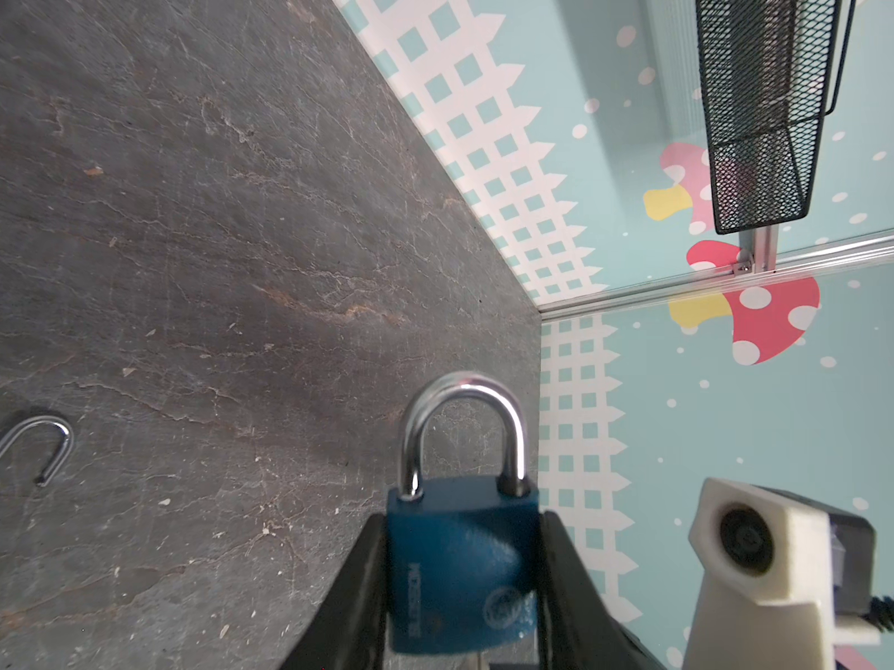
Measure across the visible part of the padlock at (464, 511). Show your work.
Actual size ≈ 3.5 cm
Edge pixels: (387, 515), (537, 509)
Size in pixels = sqrt((537 - 387)^2 + (515 - 509)^2) = 150 px
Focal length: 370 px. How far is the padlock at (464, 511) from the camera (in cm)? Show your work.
Depth = focal length * actual size / size in pixels = 370 * 3.5 / 150 = 8.6 cm
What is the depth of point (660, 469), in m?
0.657
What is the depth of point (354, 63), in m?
0.440
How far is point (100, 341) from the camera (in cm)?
21.1
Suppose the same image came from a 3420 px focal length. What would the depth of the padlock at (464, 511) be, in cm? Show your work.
Depth = focal length * actual size / size in pixels = 3420 * 3.5 / 150 = 79.8 cm
